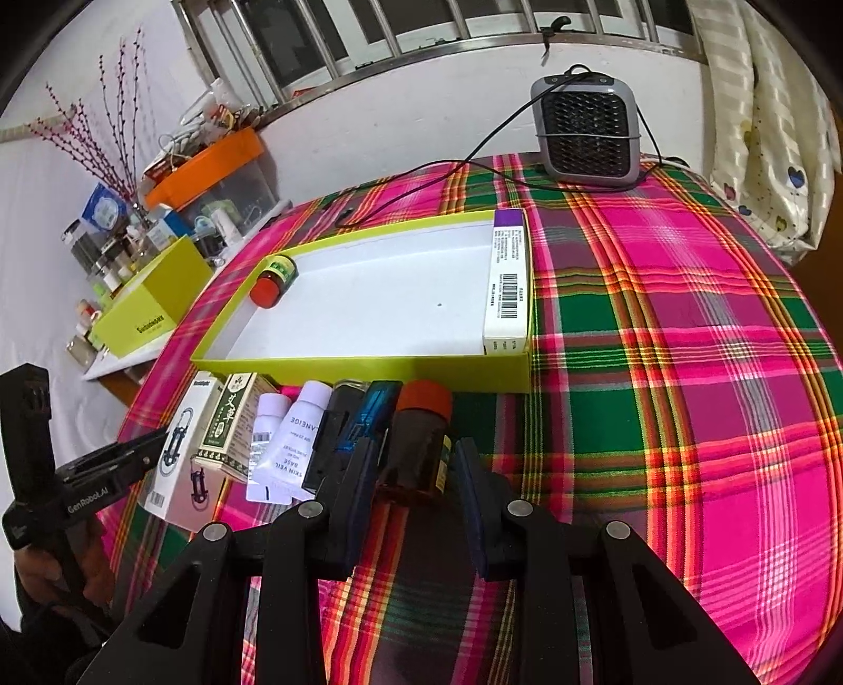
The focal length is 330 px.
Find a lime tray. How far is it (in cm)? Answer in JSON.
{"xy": [369, 368], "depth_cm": 17.6}
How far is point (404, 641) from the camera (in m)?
0.105
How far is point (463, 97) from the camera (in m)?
0.484
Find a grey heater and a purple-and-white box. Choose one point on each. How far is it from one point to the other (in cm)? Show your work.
Grey heater: at (585, 132), depth ≈ 24.5 cm
Purple-and-white box: at (509, 280), depth ≈ 17.1 cm
Difference in the image plane ≈ 23.3 cm
Depth difference = 24.5 − 17.1 = 7.4 cm
Distance = √(difference in the image plane² + depth difference²) = √(23.3² + 7.4²) = 24.4 cm
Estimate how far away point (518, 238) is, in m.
0.193
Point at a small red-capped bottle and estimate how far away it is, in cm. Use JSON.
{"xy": [272, 282], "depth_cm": 29.5}
